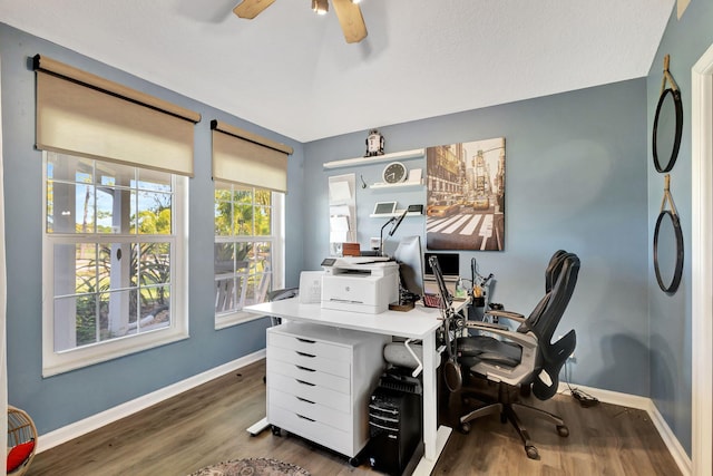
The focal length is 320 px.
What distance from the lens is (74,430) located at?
6.51ft

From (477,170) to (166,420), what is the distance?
310 cm

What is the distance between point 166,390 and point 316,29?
9.28ft

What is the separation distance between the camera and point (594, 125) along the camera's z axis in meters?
2.48

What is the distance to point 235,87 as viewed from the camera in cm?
255

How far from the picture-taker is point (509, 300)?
2.75 metres

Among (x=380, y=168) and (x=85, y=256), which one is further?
(x=380, y=168)

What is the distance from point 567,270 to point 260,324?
2.77 meters

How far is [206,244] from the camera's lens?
2.82 meters

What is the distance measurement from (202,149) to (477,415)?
2.90m

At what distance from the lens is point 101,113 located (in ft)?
6.86

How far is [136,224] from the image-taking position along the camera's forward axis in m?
2.43

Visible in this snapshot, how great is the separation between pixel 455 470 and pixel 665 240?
6.05 feet

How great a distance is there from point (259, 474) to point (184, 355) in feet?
4.43

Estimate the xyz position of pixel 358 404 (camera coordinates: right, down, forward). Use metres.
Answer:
(0.01, 0.89, 1.72)

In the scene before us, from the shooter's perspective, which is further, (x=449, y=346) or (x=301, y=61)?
(x=301, y=61)

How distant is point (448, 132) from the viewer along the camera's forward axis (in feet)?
9.95

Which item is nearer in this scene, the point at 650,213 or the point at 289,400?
the point at 289,400

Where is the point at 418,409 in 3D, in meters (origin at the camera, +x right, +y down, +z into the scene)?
(0.35, 0.96, 1.79)

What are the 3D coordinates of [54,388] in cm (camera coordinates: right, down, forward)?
(-183, 91, 193)

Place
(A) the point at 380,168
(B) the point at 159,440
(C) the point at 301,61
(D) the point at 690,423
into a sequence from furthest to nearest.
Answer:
(A) the point at 380,168, (C) the point at 301,61, (B) the point at 159,440, (D) the point at 690,423

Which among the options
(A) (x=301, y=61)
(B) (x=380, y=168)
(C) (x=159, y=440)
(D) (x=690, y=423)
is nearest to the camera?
(D) (x=690, y=423)

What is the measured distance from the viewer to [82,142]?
6.61ft
